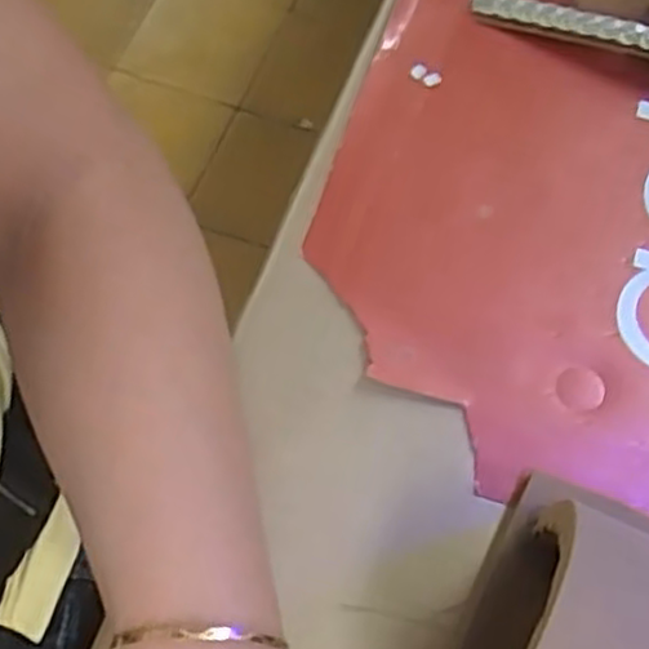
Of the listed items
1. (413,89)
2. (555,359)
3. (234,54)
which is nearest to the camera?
(555,359)

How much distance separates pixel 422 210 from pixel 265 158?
921mm

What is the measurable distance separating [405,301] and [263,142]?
0.950 m

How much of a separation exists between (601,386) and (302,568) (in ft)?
0.444

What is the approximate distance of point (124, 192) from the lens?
27.4 cm

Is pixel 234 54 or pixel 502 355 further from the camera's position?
pixel 234 54

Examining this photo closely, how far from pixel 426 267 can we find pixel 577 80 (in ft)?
0.392

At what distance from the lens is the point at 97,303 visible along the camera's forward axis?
261mm

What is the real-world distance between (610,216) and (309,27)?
969 millimetres

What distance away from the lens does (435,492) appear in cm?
32.9

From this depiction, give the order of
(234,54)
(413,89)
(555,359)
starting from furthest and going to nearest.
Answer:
(234,54) > (413,89) > (555,359)

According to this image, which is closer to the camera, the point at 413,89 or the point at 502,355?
the point at 502,355

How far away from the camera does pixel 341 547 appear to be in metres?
0.323

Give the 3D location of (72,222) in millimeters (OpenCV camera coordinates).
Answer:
(-71, -29, 264)

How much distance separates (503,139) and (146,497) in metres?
0.236

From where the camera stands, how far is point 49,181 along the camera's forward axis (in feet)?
0.858

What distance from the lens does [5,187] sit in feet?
0.844

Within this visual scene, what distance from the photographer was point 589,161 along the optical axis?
384mm

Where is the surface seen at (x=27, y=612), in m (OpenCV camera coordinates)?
(-0.110, 0.108, 0.337)

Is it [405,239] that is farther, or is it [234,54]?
[234,54]

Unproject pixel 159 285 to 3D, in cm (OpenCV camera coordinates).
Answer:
(-4.8, -1.1, 26.7)

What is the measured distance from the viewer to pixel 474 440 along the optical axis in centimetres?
33.4

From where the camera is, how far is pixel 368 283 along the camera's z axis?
0.364m
